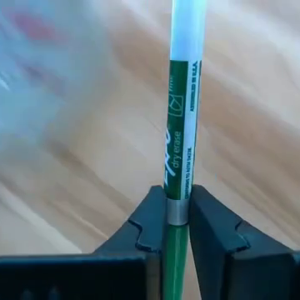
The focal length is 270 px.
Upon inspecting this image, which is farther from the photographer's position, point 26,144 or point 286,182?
point 26,144

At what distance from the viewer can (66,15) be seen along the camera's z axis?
211mm

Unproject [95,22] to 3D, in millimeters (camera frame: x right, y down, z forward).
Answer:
(-42, -98, 208)

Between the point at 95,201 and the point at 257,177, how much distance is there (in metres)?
0.118

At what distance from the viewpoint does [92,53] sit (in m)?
0.207

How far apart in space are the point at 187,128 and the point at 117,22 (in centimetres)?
15.7

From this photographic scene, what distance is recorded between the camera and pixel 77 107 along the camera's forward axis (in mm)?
207

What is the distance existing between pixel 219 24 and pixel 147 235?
0.180 metres

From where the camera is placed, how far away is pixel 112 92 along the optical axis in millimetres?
204

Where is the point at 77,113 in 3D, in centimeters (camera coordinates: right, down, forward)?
(-5.5, -2.8, 20.7)

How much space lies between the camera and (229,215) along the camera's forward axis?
78 millimetres

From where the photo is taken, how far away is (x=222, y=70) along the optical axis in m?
0.195

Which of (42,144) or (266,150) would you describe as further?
(42,144)

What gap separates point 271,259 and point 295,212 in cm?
16.5

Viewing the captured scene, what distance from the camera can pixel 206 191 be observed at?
0.322ft

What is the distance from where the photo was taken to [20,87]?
8.24 inches

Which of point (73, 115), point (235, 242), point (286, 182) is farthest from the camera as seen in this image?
point (73, 115)
